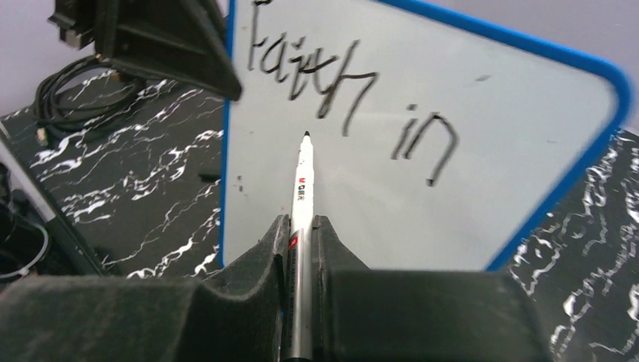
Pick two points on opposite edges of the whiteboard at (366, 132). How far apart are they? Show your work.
Physical span ~ 22.9 cm
Edges: (226, 129), (607, 139)
Span in pixels = sqrt((607 - 226)**2 + (139 - 129)**2) = 381 px
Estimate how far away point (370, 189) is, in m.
0.213
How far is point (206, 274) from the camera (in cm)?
37.7
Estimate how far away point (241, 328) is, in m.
0.051
